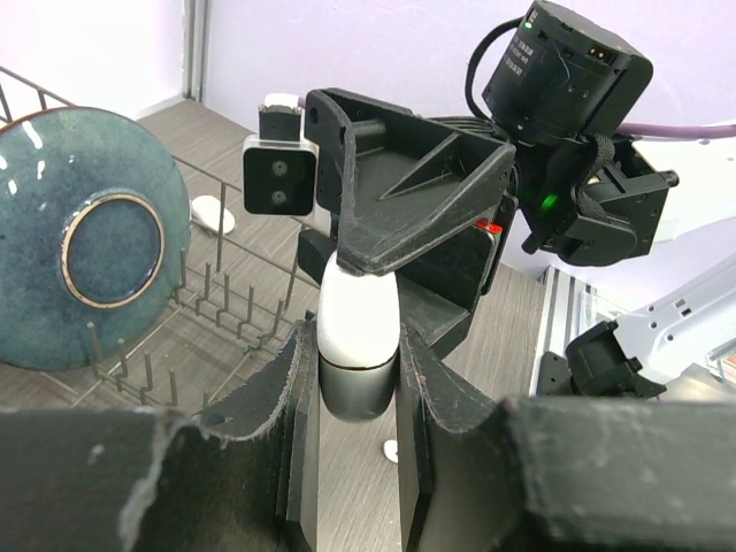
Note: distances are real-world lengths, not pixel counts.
Q: distance between the spot at (284,67) and the spot at (276,459)? Answer: 797 millimetres
Q: distance between the spot at (230,365) and the spot at (423,534)? Answer: 422 millimetres
Q: distance between the spot at (667,327) and the spot at (94,528)? Answer: 486 millimetres
If I'm looking through this camera, how far away is the spot at (230,365)? Answer: 468 millimetres
Who is nearer to the camera, the spot at (423,534) or the spot at (699,151)? Answer: the spot at (423,534)
